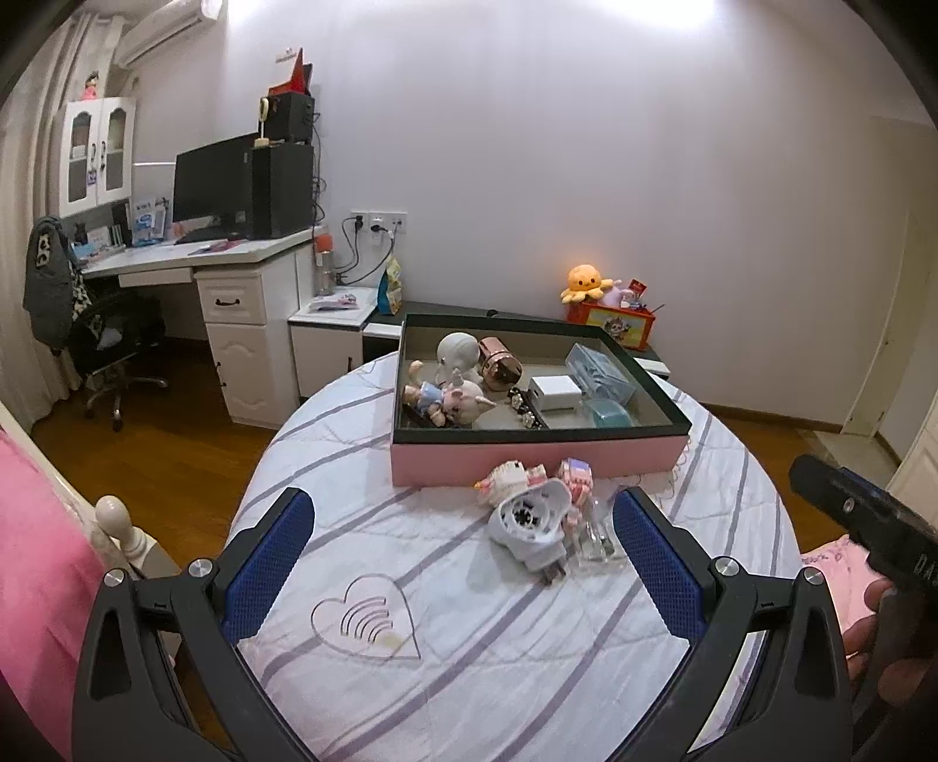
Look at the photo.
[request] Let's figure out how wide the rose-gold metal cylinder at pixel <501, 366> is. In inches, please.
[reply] I'd estimate 1.7 in.
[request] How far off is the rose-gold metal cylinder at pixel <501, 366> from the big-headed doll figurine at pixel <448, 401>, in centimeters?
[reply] Estimated: 10.0 cm.
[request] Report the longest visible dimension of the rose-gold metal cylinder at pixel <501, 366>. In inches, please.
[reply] Approximately 2.7 in.
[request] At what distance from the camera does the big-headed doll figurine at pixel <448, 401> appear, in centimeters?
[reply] It's 32.9 cm away.
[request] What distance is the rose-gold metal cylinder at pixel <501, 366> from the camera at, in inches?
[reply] Close to 15.9 in.
